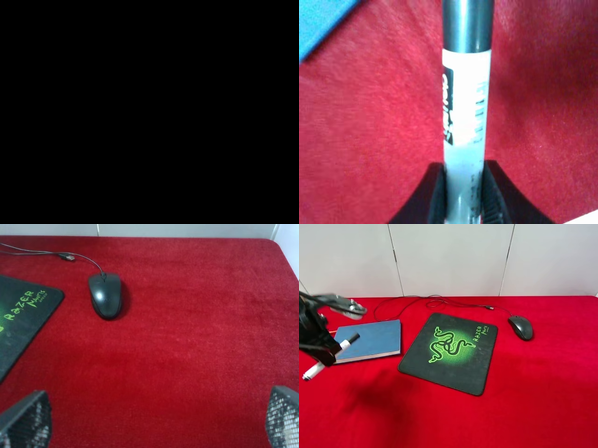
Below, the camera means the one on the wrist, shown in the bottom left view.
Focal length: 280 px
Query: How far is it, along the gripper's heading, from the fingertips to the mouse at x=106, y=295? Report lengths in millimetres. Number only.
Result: 367
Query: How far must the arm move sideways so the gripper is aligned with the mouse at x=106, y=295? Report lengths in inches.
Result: 2.6 left
